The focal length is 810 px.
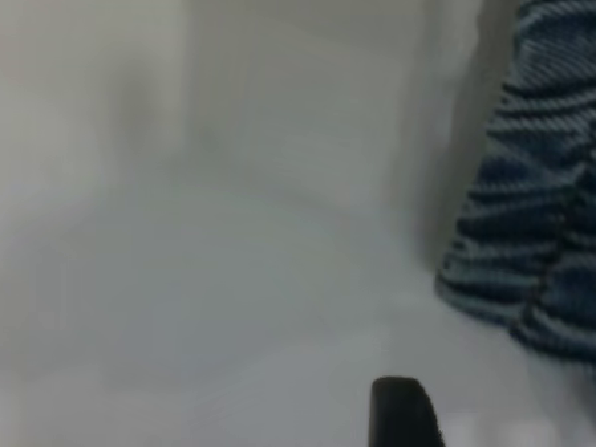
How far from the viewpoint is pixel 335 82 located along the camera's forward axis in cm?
15.6

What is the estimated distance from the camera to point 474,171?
6.39 inches

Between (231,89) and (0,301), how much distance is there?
6.1 cm

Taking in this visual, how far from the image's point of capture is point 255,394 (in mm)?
172

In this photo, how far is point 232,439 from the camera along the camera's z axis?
174 millimetres

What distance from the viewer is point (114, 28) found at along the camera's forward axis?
14.7cm

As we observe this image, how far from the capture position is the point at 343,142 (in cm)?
16.0

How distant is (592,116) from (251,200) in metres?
0.063

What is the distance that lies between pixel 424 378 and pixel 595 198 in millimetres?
55

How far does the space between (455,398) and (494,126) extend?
0.064 meters

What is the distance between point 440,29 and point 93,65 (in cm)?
6.5

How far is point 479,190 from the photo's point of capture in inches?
5.97

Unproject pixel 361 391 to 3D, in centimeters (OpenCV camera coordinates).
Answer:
(1.4, 3.7, 17.5)

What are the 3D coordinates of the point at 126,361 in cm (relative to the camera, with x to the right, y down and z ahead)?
(-3.5, 2.8, 16.5)

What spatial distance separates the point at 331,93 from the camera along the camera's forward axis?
157 mm

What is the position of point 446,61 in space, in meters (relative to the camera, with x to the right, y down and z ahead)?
(0.028, -0.031, 0.159)

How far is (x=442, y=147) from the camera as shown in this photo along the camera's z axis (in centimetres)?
16.3

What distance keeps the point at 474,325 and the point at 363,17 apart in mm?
69
